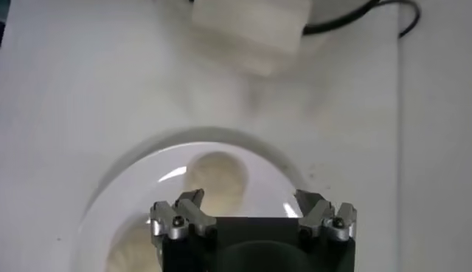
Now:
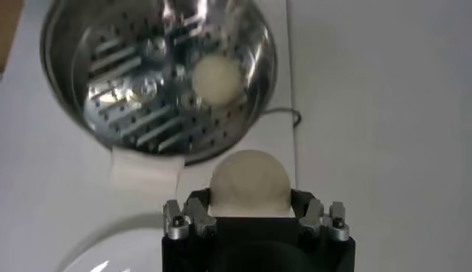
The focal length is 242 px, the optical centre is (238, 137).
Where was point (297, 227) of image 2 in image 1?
on the gripper
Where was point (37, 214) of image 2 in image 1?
[79, 90]
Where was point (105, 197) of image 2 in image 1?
[164, 74]
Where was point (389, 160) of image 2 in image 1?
out of view
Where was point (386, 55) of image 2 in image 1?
out of view
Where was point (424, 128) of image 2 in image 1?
out of view
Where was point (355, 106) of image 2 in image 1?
out of view
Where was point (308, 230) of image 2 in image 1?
on the gripper
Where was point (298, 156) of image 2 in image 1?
[422, 38]
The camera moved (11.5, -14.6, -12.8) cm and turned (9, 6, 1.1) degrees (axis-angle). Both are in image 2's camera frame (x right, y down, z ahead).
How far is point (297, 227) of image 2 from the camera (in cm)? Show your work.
Match in image 1: it moves with the camera, so can't triangulate
Depth ≈ 15.8 cm
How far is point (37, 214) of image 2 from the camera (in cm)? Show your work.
Match in image 1: (79, 90)
Lens distortion: small
With the camera's turn undone = (79, 90) rotated by (-9, -6, -1.1) degrees = (43, 130)
Disparity in y = 130 − 214 = -84 px
Pixels from centre = 130 − 137 = -7 px
Depth = (focal length × move down − pixels from centre × move ahead) / disparity = (242 × (-14.6) − (-7) × (-12.8)) / (-84) = (-3533.2 − 89.6) / (-84) = -3622.8 / (-84) = 43.1 cm
